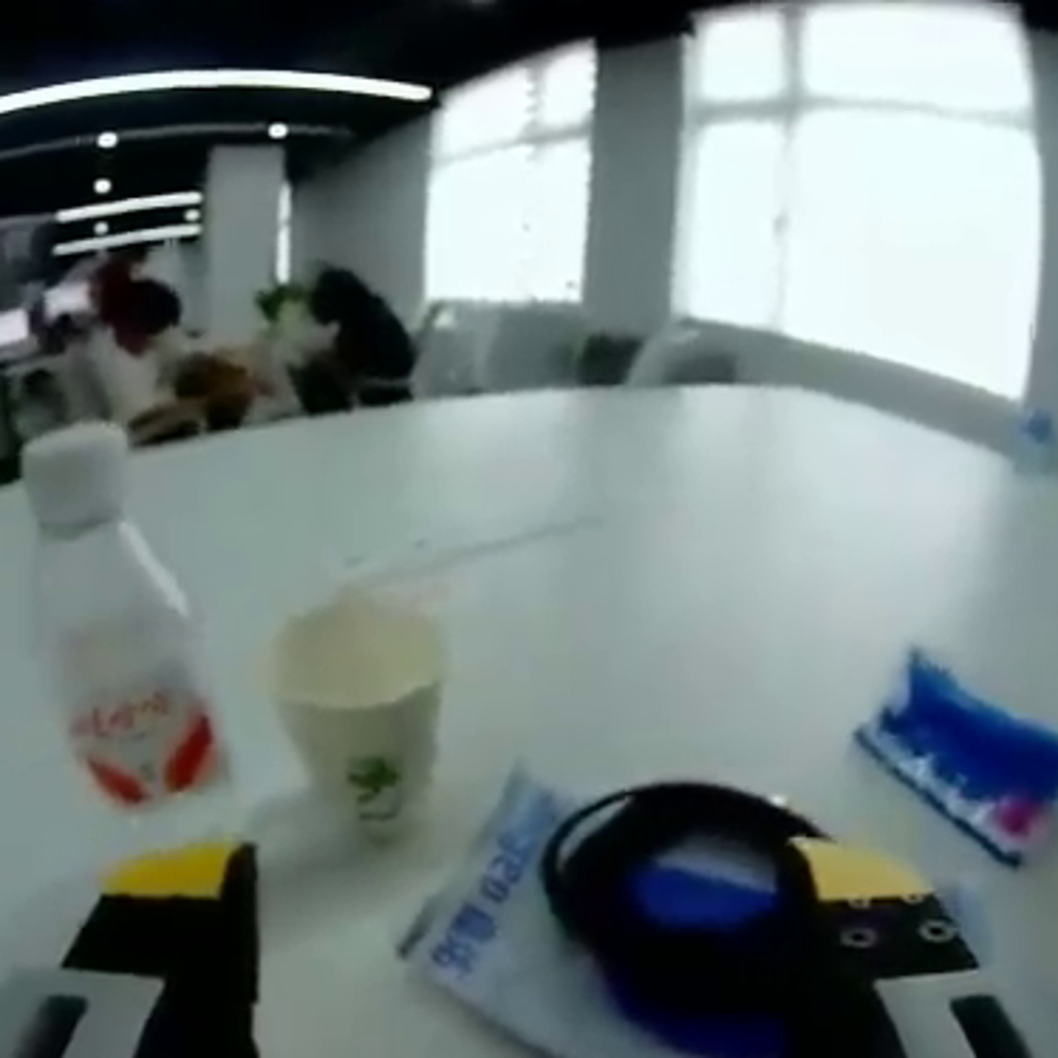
> Give your best guess for how wide the white paper cup at x=360, y=660 is. A rough figure will do.
It measures about 2 in.
> Report the depth value at the blue tissue pack at x=988, y=768. A rough figure will do.
Approximately 9 in.
